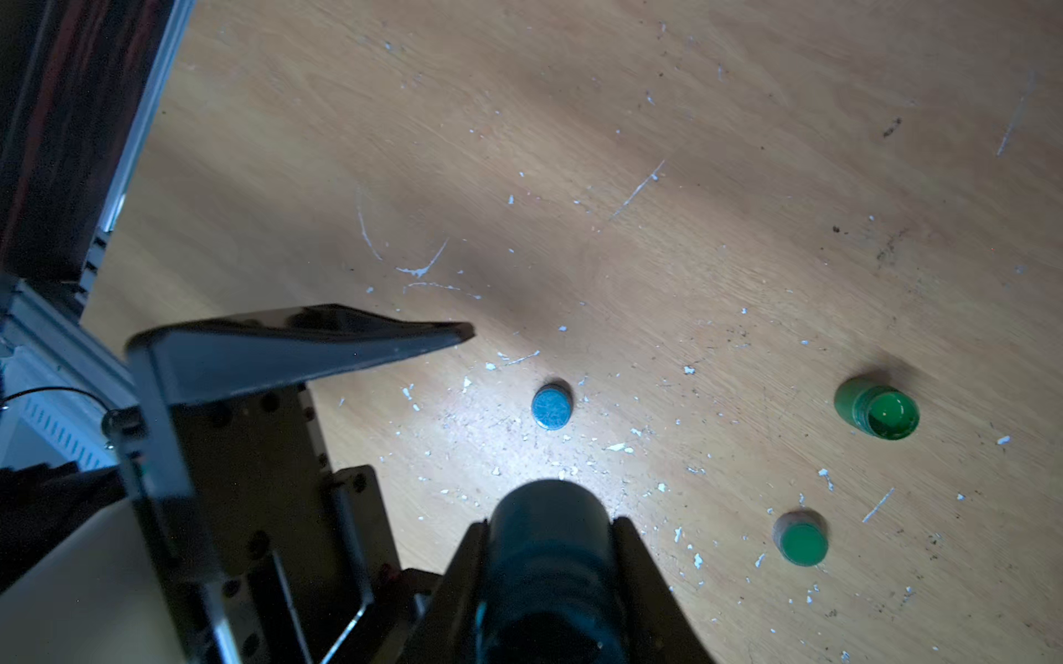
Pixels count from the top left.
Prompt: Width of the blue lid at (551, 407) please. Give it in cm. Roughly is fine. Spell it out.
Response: Three centimetres

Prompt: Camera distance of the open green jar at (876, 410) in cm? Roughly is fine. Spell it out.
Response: Twenty-four centimetres

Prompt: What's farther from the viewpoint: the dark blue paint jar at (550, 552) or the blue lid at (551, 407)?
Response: The blue lid

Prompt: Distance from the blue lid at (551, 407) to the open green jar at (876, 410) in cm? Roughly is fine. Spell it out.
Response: Twenty-two centimetres

